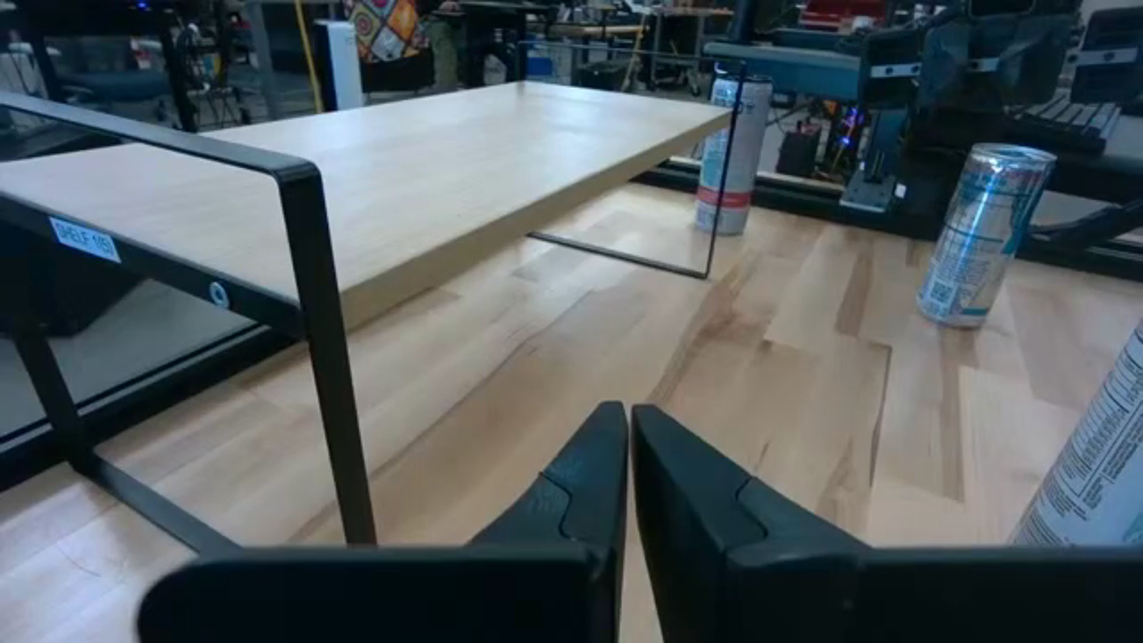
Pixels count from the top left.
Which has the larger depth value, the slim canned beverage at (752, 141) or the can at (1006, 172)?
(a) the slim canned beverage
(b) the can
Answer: a
